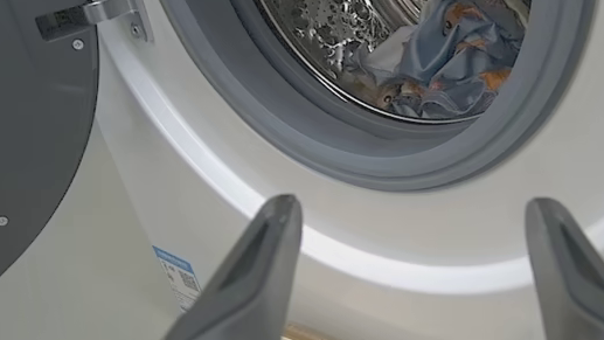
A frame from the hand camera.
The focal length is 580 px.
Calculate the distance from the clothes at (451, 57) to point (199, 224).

about 26.8 centimeters

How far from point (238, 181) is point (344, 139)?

about 11.3 centimeters

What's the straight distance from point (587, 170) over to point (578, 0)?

about 9.3 centimeters

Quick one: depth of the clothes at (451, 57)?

about 45.5 centimeters

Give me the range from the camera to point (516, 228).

about 34.1 centimeters

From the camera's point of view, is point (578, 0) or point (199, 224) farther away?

point (199, 224)

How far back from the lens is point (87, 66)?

about 44.4 centimeters

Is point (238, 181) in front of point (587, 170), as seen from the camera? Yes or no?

no

